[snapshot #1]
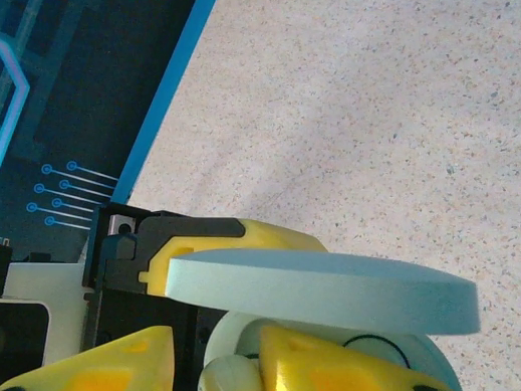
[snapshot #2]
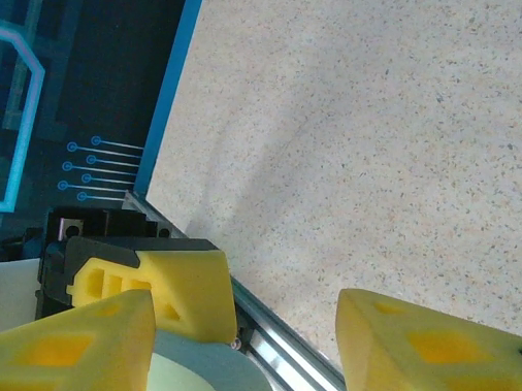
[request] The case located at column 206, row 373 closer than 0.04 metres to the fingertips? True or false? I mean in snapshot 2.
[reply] true
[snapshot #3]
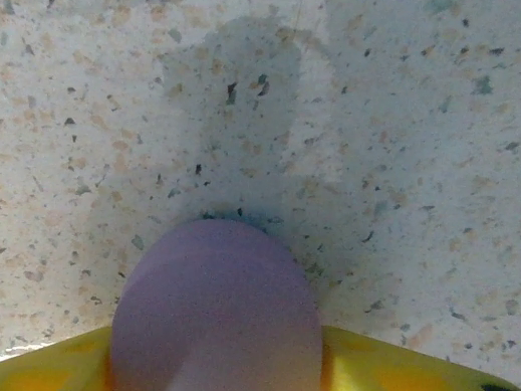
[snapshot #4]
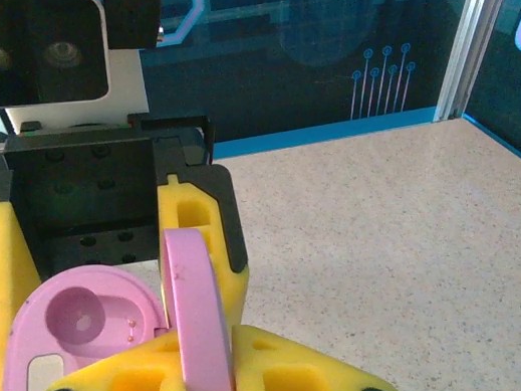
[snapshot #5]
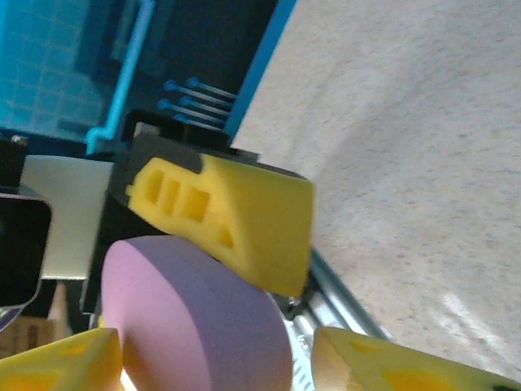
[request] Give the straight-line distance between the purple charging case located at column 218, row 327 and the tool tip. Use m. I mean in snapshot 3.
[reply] ~0.026 metres
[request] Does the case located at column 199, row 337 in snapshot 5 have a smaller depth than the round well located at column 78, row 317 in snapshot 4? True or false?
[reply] true
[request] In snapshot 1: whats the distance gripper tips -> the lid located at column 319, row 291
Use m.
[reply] ~0.042 metres
